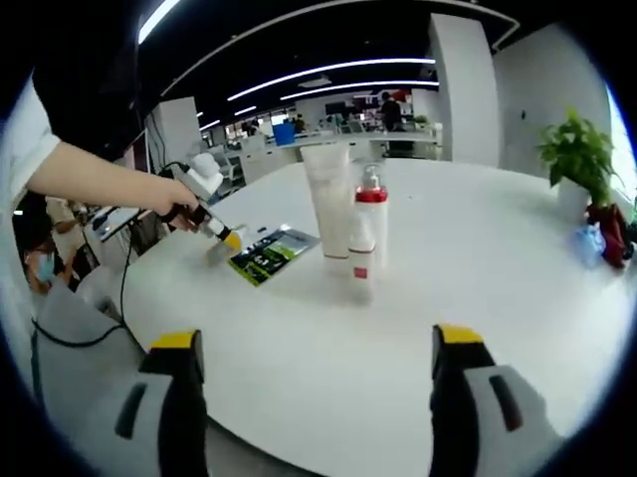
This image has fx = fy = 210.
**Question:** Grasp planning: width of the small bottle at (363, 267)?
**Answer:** 2.8 centimetres

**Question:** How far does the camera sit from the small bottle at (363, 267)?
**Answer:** 22.4 centimetres

